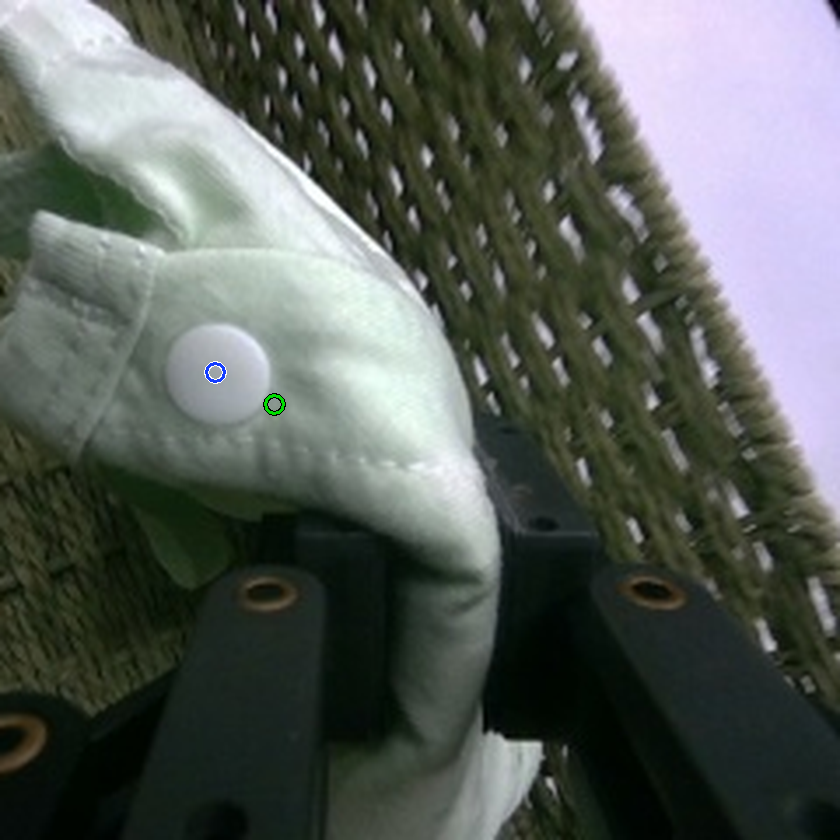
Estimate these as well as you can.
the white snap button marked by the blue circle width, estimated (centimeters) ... 1.1
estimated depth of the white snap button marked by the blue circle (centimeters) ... 8.2
